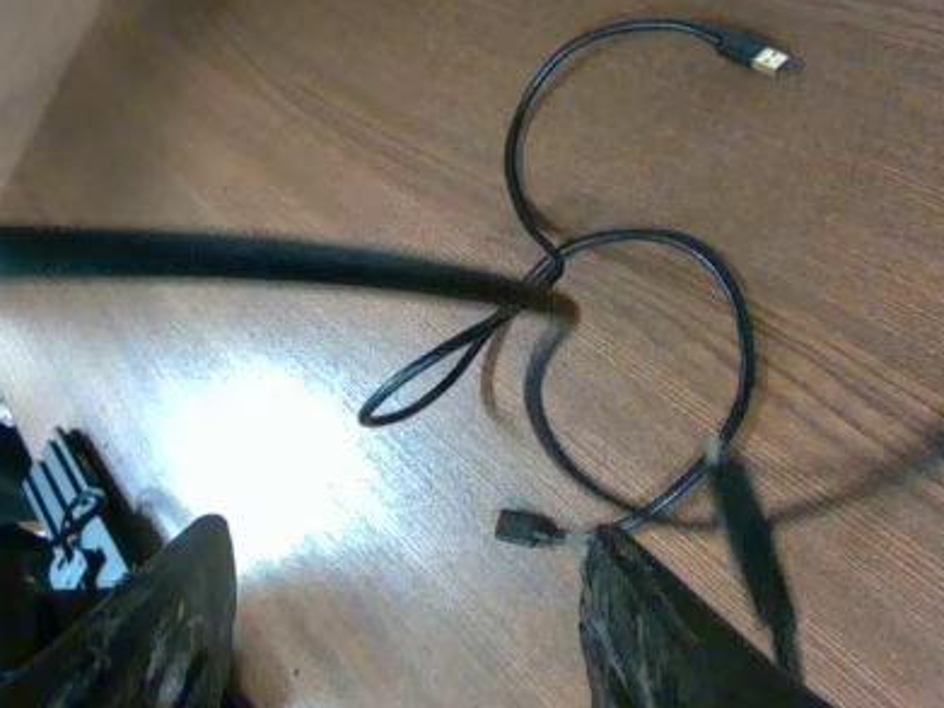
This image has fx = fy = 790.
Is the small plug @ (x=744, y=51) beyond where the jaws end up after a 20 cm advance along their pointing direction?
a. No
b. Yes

b

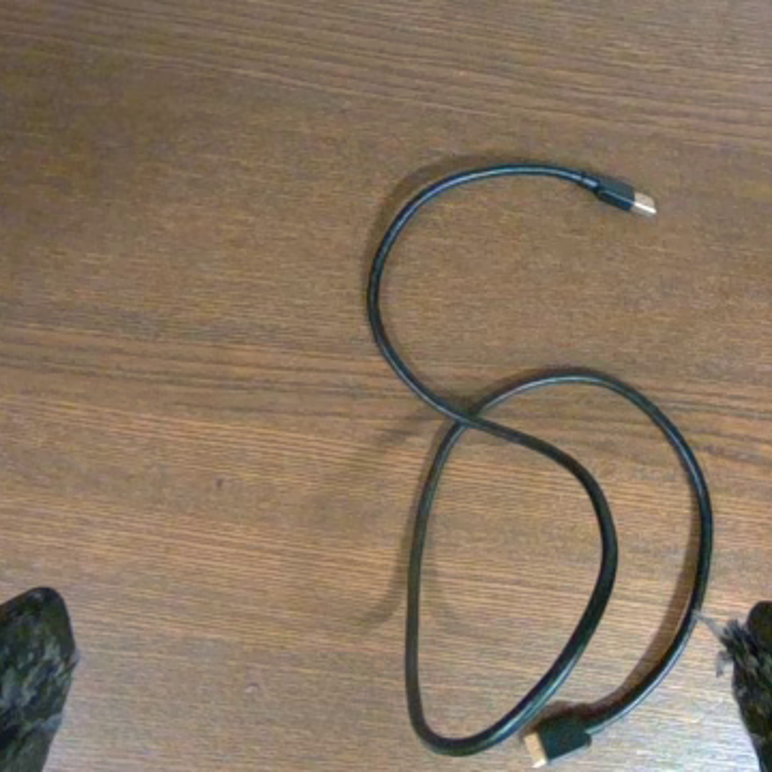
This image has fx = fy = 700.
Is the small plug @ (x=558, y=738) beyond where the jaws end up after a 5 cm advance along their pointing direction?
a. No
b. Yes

b

